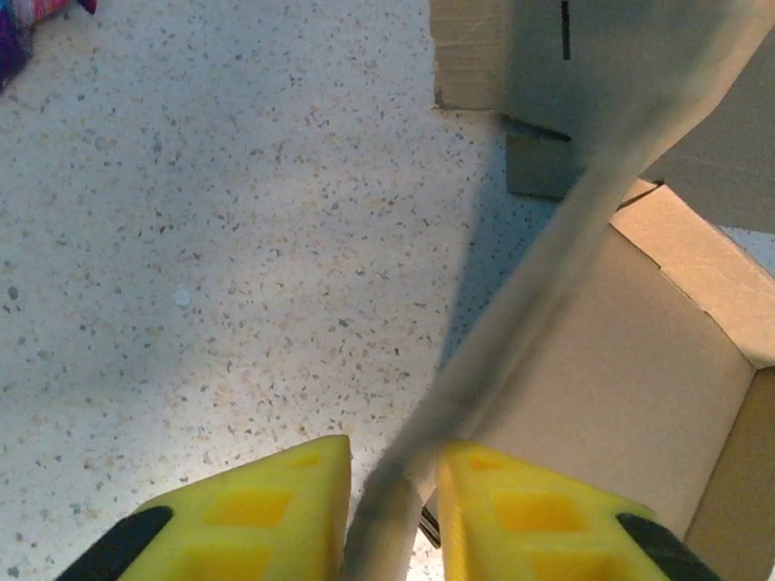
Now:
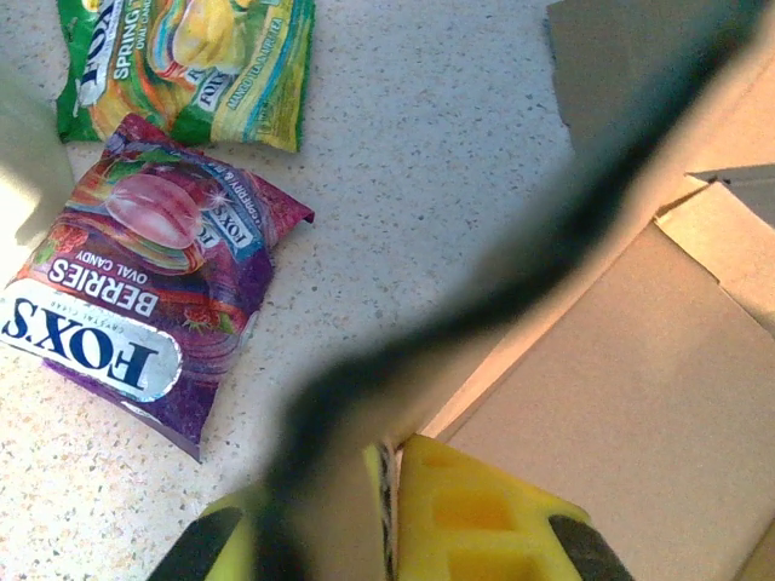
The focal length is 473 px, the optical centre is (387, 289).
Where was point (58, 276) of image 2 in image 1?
out of view
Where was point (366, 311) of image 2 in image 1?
[142, 140]
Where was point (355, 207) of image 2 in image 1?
[160, 20]
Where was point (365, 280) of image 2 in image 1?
[150, 105]
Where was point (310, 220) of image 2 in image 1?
[90, 9]
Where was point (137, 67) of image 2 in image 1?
out of view
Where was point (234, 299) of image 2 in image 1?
out of view
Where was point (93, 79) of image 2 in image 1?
out of view
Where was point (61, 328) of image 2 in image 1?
out of view
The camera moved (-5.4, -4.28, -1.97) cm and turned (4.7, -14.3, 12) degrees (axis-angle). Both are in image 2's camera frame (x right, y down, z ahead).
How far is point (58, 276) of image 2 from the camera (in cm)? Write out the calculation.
Same point in image 1: out of view, so can't triangulate
Depth by eye ~ 22.2 cm
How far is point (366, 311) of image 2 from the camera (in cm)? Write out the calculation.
Same point in image 1: (142, 140)
Lens distortion: small
With the camera's turn undone = (142, 140) rotated by (-4.7, 14.3, -12) degrees = (261, 230)
Parallax in x = 261 - 366 = -105 px
Pixels from centre = 261 - 387 = -126 px
Depth = (focal length * move right - pixels from centre * move ahead) / parallax = (473 * (-5.4) - (-126) * (-1.97)) / (-105) = (-2554.2 - 248.22) / (-105) = -2802.42 / (-105) = 26.7 cm
